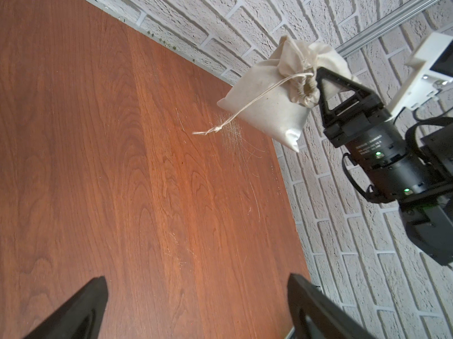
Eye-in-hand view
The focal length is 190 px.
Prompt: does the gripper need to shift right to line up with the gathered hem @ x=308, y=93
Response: Yes

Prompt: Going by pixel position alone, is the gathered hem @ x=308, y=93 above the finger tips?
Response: Yes

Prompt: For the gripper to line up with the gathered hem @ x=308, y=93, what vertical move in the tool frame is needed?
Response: Up 0.061 m

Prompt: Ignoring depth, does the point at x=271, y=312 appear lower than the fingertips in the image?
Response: Yes

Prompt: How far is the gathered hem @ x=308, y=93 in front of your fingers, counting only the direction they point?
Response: 0.242 m

